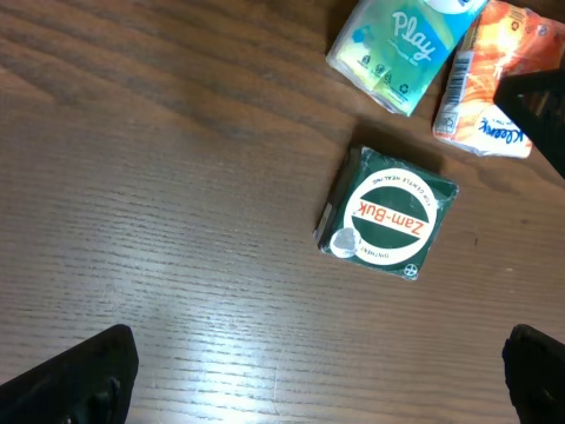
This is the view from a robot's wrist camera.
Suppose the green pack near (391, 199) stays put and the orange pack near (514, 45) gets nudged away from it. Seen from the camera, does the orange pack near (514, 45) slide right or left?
right
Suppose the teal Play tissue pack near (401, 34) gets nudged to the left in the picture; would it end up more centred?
yes
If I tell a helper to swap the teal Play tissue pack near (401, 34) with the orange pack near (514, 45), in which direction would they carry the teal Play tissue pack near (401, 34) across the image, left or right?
right
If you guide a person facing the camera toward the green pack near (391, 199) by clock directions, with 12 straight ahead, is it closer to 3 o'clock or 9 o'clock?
9 o'clock
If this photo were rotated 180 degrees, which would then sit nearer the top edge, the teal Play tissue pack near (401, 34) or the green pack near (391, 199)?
the green pack
